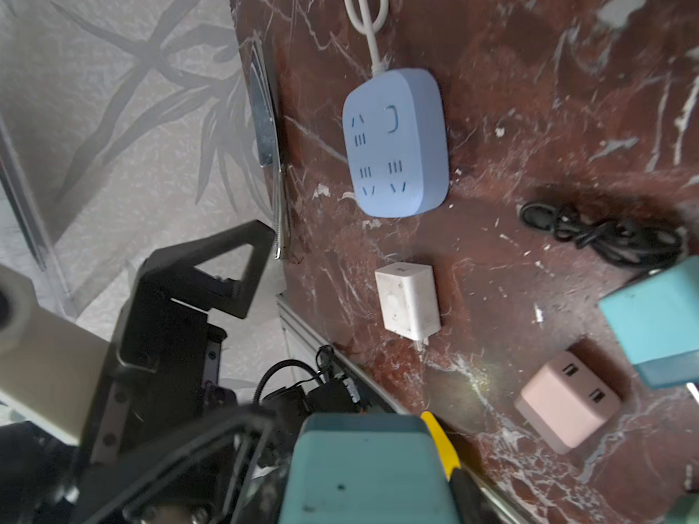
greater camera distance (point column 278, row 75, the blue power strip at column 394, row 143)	point column 278, row 75
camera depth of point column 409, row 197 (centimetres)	26.9
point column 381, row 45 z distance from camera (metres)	0.298
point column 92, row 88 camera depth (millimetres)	567
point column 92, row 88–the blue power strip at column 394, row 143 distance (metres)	0.539
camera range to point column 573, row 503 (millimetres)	245
